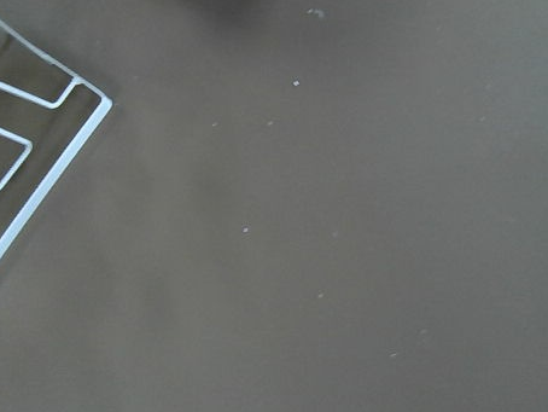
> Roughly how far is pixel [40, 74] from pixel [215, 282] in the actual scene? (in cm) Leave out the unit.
19.5
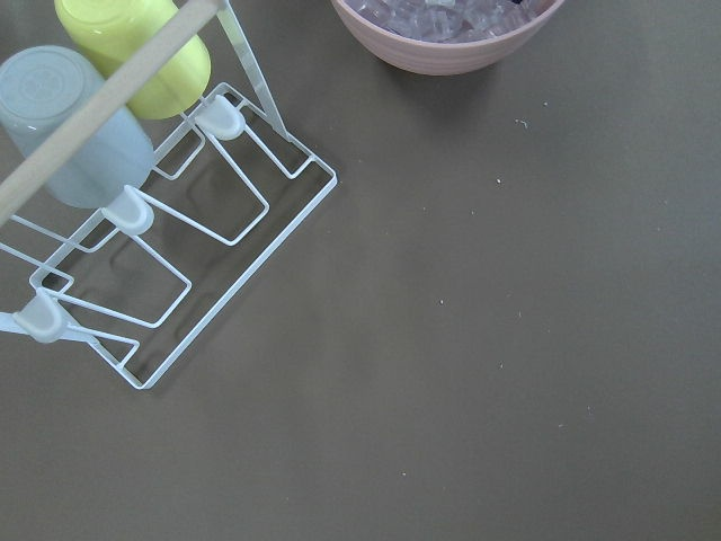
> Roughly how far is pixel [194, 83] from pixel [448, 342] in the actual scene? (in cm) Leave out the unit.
26.1
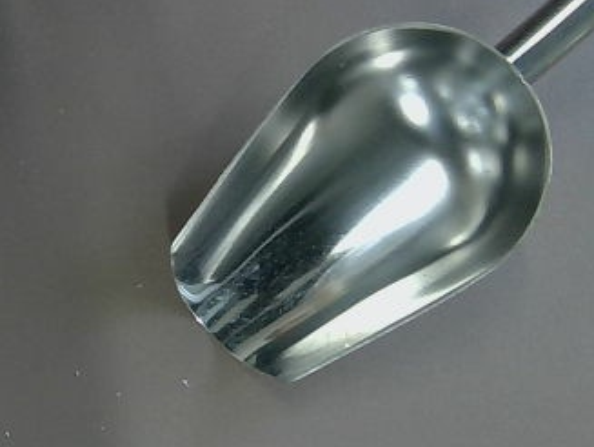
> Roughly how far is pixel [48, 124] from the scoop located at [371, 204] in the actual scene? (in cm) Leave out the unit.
13.1
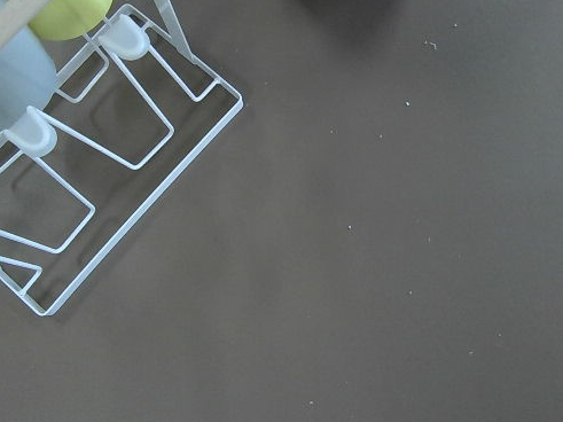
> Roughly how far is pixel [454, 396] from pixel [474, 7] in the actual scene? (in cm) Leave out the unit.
30.9
